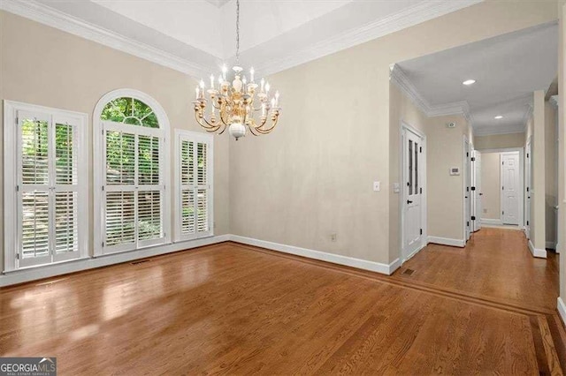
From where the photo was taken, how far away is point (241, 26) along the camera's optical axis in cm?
469

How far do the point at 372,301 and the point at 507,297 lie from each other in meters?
1.53

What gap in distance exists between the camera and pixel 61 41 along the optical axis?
3.76 meters

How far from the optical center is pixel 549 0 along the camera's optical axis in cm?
283

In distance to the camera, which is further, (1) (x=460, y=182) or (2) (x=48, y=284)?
(1) (x=460, y=182)

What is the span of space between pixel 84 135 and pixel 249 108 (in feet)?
8.28

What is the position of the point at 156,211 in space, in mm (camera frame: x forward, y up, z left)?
(4789, -410, 2219)

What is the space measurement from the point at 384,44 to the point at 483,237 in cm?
548

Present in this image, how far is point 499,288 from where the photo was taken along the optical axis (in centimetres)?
336

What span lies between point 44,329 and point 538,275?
5.80 m

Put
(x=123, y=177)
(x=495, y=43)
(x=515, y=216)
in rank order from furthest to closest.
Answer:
(x=515, y=216), (x=123, y=177), (x=495, y=43)

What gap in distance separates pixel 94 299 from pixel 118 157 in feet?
7.29

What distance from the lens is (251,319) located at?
2.56m

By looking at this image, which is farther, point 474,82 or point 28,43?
point 474,82

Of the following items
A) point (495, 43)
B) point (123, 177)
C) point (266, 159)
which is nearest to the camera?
point (495, 43)

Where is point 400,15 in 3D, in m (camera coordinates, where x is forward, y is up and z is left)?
(3.58, 2.26, -1.53)

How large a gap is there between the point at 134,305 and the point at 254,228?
2.93 m

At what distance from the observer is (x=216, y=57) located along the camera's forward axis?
5.02 metres

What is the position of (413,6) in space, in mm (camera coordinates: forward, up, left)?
(3418, 2268, -1628)

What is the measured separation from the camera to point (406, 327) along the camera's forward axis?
7.98 feet

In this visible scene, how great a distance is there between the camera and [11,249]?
132 inches

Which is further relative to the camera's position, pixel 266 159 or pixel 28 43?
pixel 266 159

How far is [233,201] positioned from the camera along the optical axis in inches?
235
